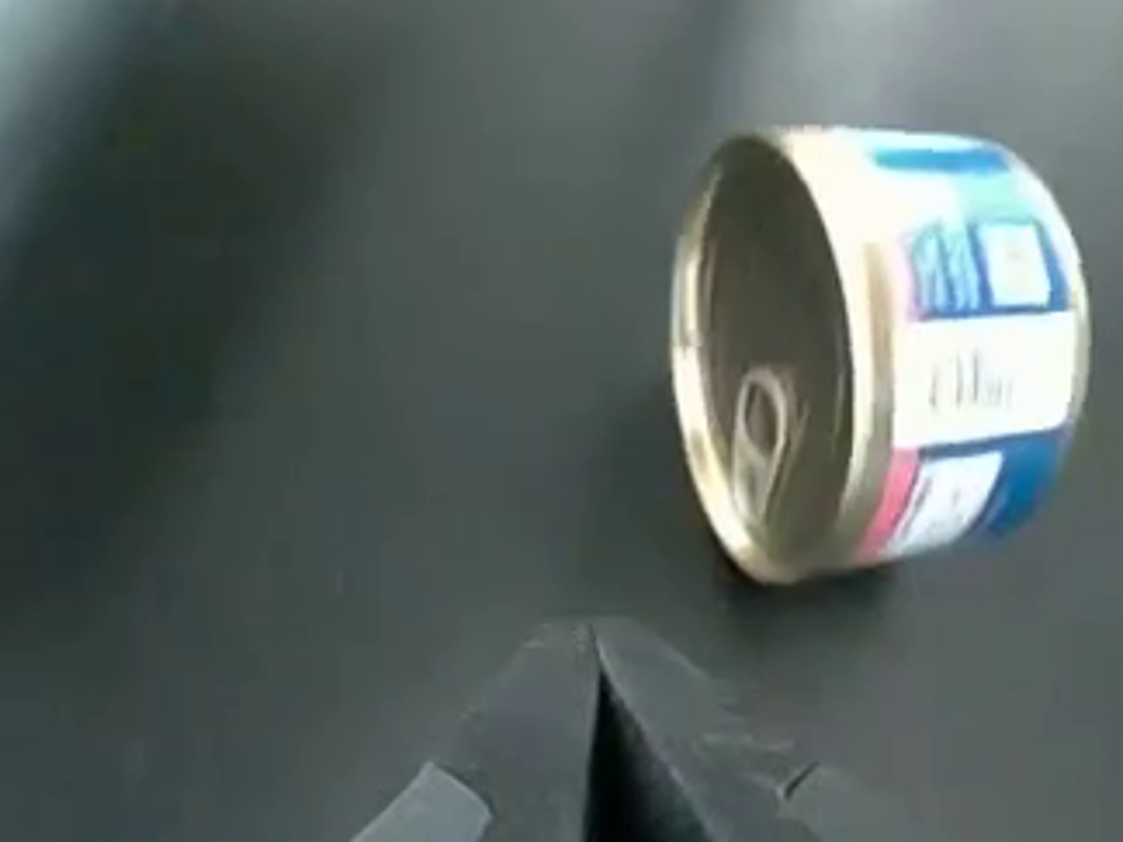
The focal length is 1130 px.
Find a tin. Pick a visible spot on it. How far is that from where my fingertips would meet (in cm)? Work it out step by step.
Where the fingertips would meet: at (600, 678), depth ~ 11.0 cm
Tin: at (878, 355), depth ~ 17.9 cm
Forward = object depth - fingertip depth = 17.9 - 11.0 = 6.9 cm
Right of the fingertips ~ 5.1 cm
Down from the fingertips ~ -3.9 cm
Straight-line distance = sqrt(forward**2 + right**2 + down**2) = sqrt(6.9**2 + 5.1**2 + (-3.9)**2) = 9.4 cm
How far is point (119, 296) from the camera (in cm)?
27.1
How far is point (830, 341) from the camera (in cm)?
18.8
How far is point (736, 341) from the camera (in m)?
0.228
